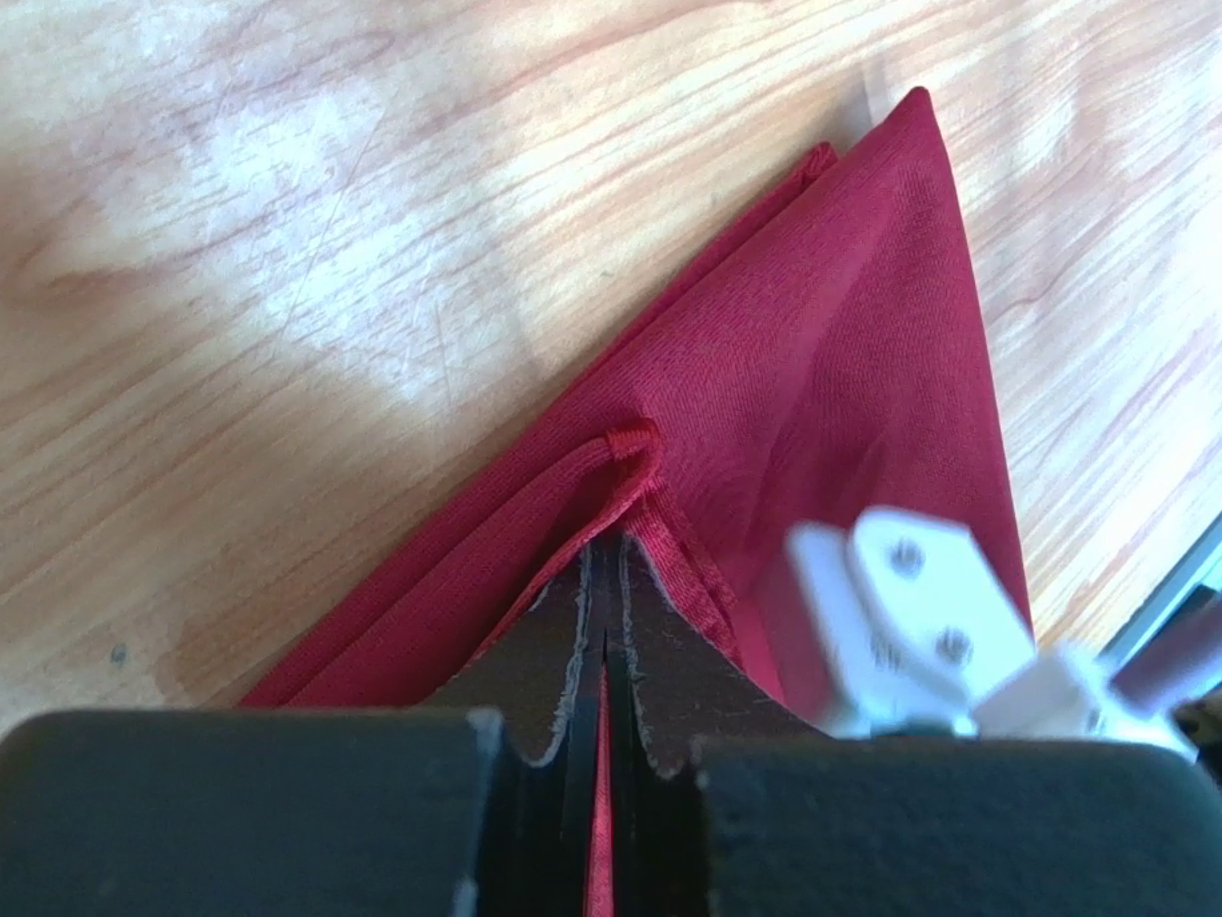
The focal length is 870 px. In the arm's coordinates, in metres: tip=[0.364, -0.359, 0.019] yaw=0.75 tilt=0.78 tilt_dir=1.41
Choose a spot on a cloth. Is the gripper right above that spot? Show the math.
Cloth: at (785, 405)
Spot straight below the gripper: (580, 537)
Offset right in the picture ≈ 0.047 m
Offset up in the picture ≈ 0.017 m
Picture right, in the arm's axes = (cos(yaw), sin(yaw)) = (cos(0.75), sin(0.75)) = (0.732, 0.682)
Picture up, in the arm's axes = (-sin(yaw), cos(yaw)) = (-0.682, 0.732)
Move = offset right × picture right + offset up × picture up = 0.047 × (0.732, 0.682) + 0.017 × (-0.682, 0.732) = (0.023, 0.044) m
New position = tip + move = (0.364, -0.359) + (0.023, 0.044) = (0.387, -0.315) m
Length of the move = √(0.023² + 0.044²) = 0.050 m
Lined up (within 0.02 m)? 0.050 ≥ 0.02, so no
